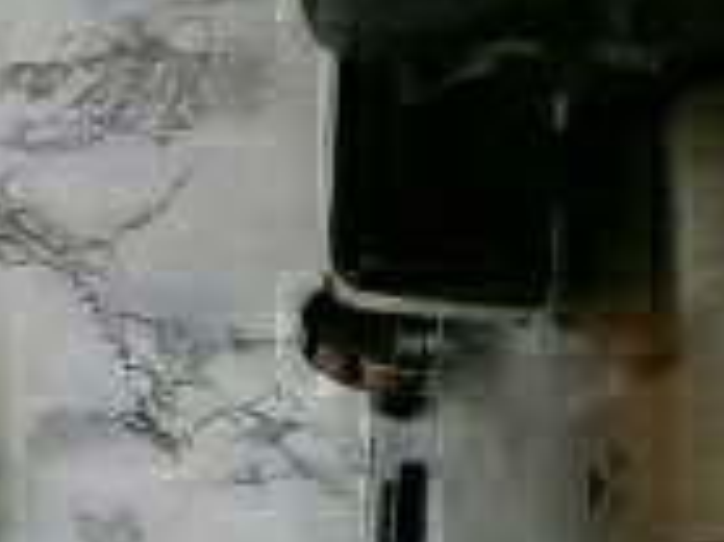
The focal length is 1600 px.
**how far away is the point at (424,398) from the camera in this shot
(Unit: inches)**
approximately 10.1 in

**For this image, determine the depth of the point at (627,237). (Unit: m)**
approximately 0.178 m

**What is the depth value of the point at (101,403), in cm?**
approximately 31.0 cm

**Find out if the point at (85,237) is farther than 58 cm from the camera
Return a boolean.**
false

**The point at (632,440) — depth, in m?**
approximately 0.171 m

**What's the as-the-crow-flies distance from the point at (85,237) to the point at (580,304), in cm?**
approximately 15.7 cm

